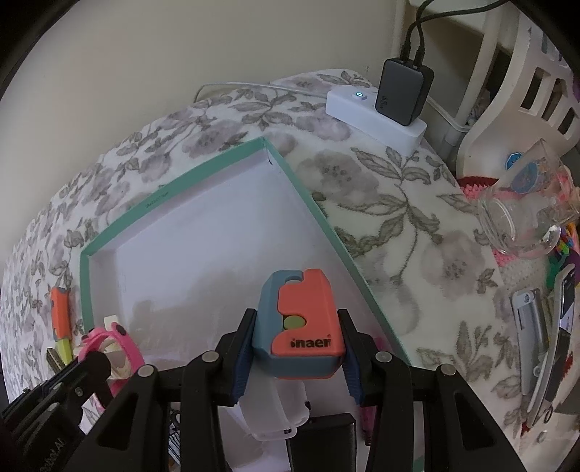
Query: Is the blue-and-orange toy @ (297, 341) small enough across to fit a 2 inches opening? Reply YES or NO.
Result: YES
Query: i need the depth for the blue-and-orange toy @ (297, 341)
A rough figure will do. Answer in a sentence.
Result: The blue-and-orange toy @ (297, 341) is at a depth of 9 centimeters.
